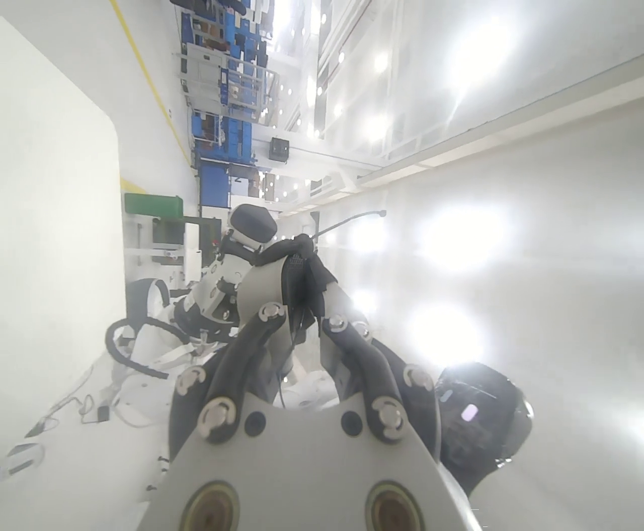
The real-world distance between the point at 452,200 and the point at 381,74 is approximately 305 cm.
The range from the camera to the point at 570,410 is 164 cm.
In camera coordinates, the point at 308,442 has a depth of 6 cm.
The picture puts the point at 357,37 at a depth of 454 cm.
